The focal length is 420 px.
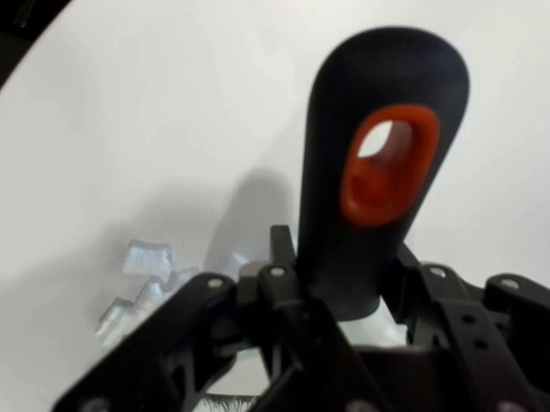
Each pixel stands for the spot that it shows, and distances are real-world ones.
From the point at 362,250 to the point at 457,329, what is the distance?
0.109 ft

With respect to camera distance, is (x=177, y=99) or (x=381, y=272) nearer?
(x=381, y=272)

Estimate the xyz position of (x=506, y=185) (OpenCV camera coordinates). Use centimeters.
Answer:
(15.6, -1.4, 29.3)

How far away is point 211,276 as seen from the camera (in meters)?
0.12

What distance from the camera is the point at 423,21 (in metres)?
0.27

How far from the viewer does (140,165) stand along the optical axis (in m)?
0.28

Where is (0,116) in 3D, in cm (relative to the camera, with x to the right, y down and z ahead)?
(-17.8, -5.8, 26.4)

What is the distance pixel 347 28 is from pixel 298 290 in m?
0.20

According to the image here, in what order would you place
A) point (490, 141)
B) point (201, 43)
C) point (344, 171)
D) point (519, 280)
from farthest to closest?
1. point (490, 141)
2. point (201, 43)
3. point (519, 280)
4. point (344, 171)

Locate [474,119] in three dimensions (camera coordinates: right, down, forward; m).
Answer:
(0.130, -0.057, 0.282)

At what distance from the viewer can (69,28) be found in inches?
10.09

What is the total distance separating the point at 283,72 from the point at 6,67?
980 millimetres

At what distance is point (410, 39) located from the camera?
8.4 cm

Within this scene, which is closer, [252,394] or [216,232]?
[216,232]

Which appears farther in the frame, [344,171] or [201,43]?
[201,43]

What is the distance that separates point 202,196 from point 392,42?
21.3 centimetres

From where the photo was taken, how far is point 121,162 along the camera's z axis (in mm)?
274

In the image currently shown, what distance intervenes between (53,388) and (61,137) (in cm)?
18.6

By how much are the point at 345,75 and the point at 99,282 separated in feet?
0.85

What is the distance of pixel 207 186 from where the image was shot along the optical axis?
28.1 cm

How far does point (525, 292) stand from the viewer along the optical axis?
0.386 feet

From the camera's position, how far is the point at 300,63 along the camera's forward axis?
26.8 centimetres

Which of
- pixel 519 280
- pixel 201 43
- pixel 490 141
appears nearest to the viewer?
pixel 519 280
